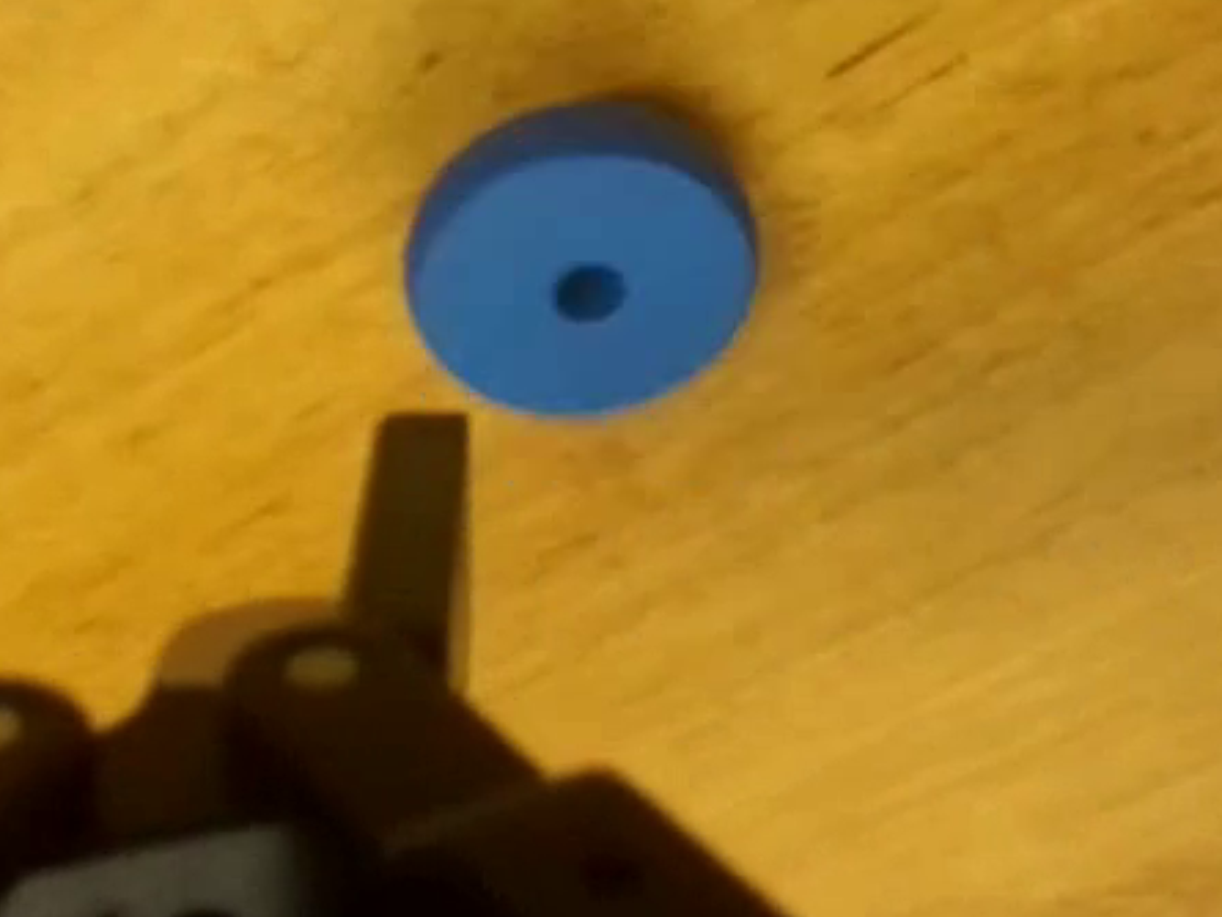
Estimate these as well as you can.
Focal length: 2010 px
Edge to edge, how wide is the blue disc seen at x=589, y=218? Tell me briefly.
Just about 37 mm.

